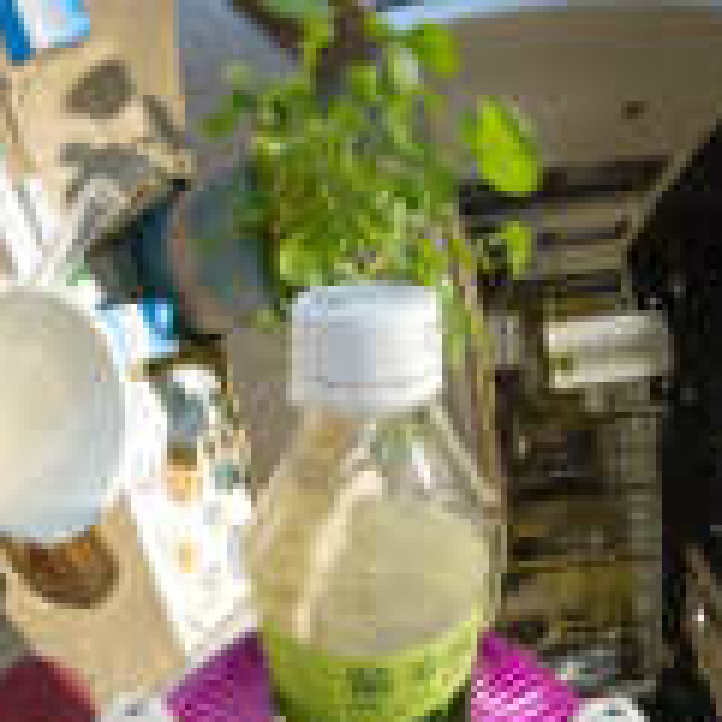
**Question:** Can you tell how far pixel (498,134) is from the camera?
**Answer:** From the lens, pixel (498,134) is about 0.26 meters away.

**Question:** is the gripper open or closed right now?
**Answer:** Can't tell from this view

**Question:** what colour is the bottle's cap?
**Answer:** White

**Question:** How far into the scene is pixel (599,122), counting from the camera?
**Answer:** Measured from the camera, pixel (599,122) is 2.32 meters away.

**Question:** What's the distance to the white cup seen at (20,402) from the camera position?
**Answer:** The white cup seen at (20,402) lies at roughly 0.18 meters from the camera.

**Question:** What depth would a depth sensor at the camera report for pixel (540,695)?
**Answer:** Pixel (540,695) appears at a camera distance of 0.09 meters.

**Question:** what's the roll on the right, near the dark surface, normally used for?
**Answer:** It looks like a paper towel roll, used for wiping up spills and drying things.

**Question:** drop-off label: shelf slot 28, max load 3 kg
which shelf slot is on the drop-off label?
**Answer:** Slot 28

